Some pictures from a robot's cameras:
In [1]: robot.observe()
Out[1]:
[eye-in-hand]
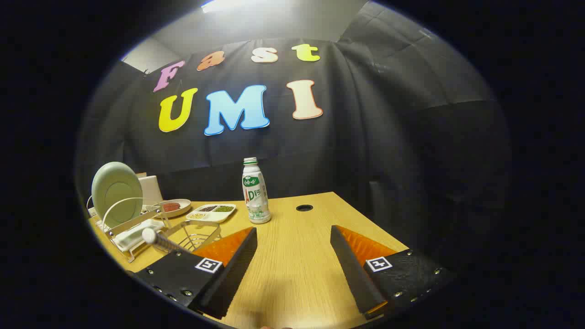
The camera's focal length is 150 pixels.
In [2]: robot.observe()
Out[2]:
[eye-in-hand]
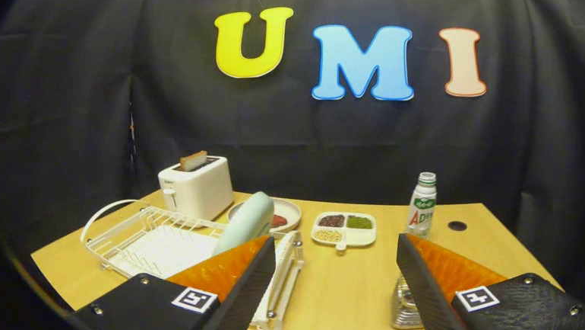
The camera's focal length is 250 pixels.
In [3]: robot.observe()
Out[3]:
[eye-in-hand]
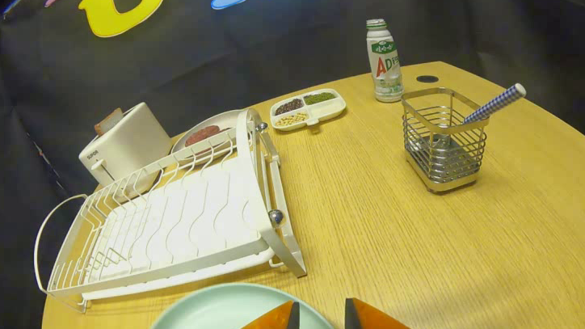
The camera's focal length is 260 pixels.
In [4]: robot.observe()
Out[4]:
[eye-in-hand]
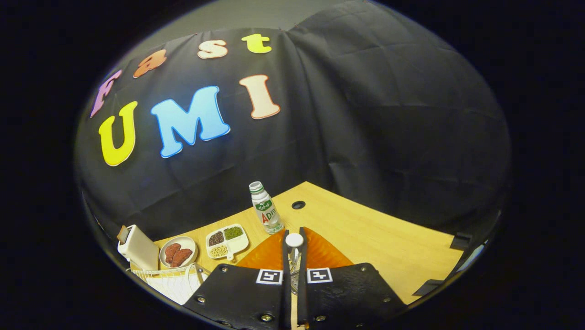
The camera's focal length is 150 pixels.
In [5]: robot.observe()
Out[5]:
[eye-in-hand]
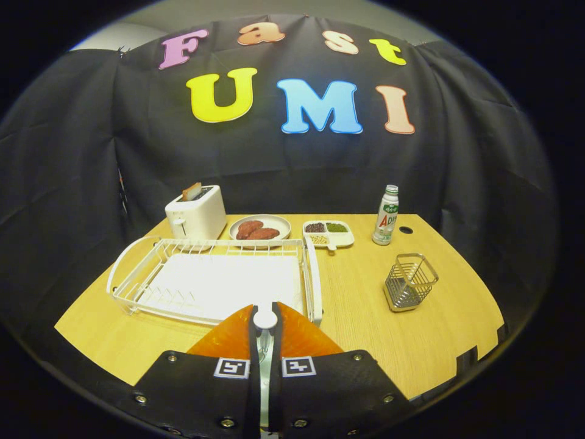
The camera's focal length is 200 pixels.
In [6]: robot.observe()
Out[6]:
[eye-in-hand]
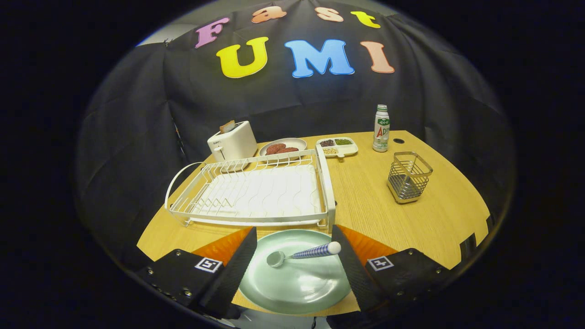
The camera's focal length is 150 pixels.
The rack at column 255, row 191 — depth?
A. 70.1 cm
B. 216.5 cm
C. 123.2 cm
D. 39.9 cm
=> D
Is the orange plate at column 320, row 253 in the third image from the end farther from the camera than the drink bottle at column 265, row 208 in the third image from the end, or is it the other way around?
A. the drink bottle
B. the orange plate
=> A
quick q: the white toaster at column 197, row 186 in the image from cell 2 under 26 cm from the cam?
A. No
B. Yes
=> A
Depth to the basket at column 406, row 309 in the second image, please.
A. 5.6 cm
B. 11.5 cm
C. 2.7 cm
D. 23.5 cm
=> D
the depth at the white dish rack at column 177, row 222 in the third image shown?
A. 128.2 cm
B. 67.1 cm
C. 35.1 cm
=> C
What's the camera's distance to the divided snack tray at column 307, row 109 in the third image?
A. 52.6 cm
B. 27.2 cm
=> A
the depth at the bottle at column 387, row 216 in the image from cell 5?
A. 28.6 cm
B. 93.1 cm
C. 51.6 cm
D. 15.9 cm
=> C
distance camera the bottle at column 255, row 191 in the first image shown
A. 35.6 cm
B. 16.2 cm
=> A
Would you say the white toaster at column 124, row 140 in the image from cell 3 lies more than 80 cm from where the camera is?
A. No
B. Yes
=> A
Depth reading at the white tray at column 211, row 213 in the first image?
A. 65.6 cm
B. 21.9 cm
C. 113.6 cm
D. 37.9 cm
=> D
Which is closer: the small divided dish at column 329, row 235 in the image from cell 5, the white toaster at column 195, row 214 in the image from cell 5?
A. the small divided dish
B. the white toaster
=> B
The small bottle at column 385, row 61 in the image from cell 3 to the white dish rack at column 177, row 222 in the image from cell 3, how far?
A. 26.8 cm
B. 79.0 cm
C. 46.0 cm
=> C
